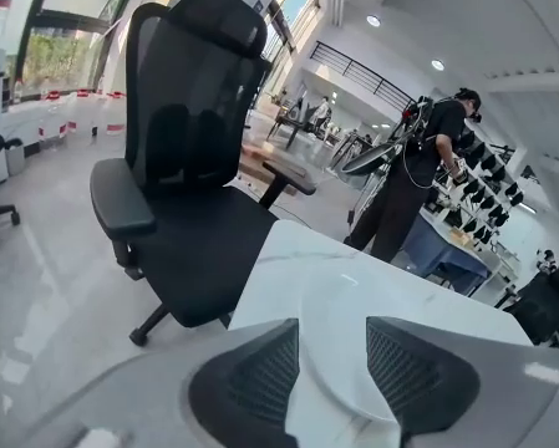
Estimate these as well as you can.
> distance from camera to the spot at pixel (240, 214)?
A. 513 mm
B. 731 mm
B
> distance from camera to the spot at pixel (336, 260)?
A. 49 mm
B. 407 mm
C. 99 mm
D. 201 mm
D
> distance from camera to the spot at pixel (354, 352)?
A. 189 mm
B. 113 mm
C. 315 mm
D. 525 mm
B
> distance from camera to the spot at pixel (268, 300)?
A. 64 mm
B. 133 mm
B
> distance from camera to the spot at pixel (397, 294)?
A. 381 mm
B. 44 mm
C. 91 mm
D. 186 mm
D
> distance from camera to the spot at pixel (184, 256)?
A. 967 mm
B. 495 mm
B
